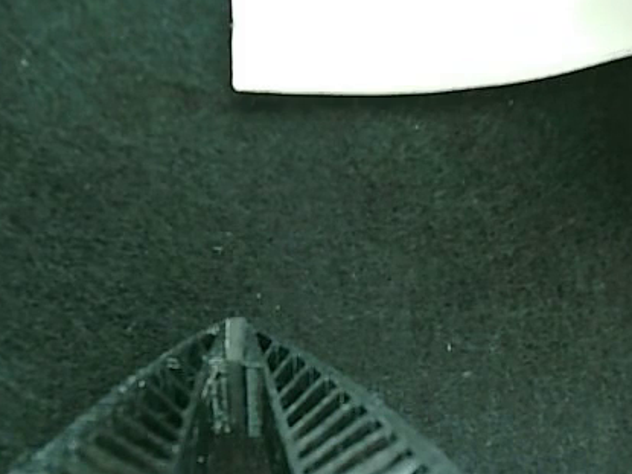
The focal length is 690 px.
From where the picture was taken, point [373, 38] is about 14.8 cm away.
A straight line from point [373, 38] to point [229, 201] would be 4.6 cm long.
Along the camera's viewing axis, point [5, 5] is 14.1 cm out.
